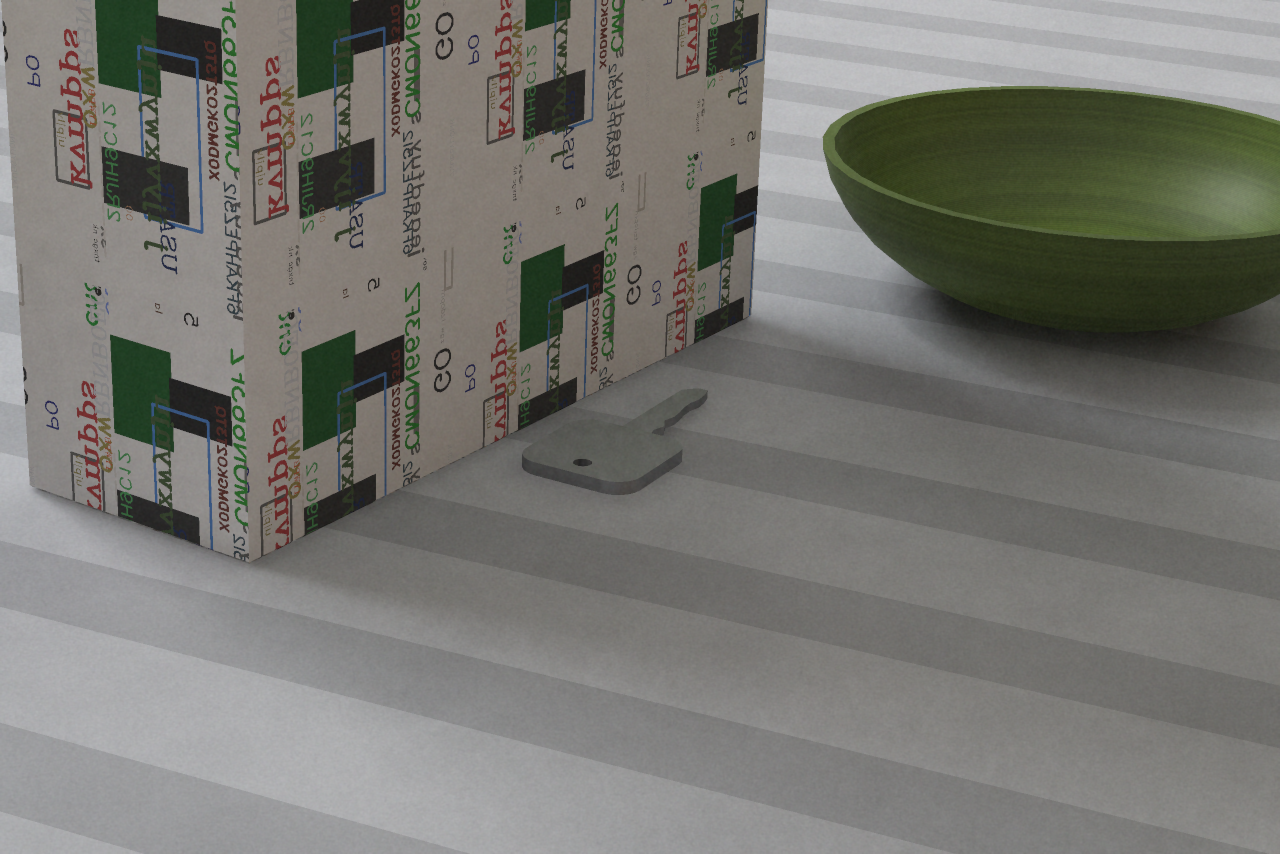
Can you see whether the key seen at (x=614, y=449) or the bowl seen at (x=1071, y=187) is farther from the camera?

bowl

Can you estimate how far the key seen at (x=614, y=449) is from the bowl seen at (x=1071, y=187) (cm)? Just the number.

21.0

Could you estimate how far pixel (x=679, y=591) is from the camera (cm)? Just the number.

49.1

Is pixel (x=355, y=222) out past 80cm from the camera? Reply YES or NO.

NO

Depth estimate for pixel (x=202, y=374), please. Answer in cm. Just the number.

48.6

What is the depth value of pixel (x=714, y=159) (cm)? Just the number.

60.2

Pixel (x=1272, y=318): less than 30cm from camera? Reply YES or NO.

NO

